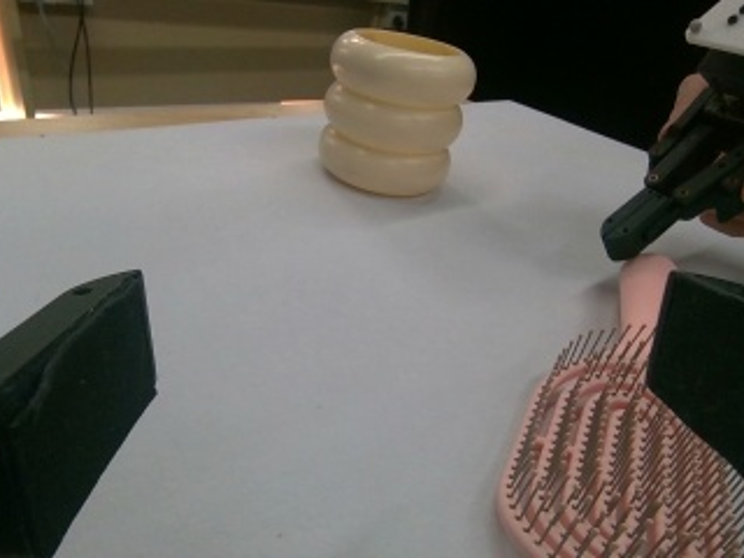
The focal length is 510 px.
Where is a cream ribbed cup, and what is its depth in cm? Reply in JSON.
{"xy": [405, 75], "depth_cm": 32.1}
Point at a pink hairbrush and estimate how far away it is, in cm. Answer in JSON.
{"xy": [619, 489], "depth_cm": 17.2}
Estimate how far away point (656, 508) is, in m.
0.167
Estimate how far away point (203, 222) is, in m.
0.302
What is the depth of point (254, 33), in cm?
160.8
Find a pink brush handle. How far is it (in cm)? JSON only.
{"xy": [645, 270], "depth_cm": 27.8}
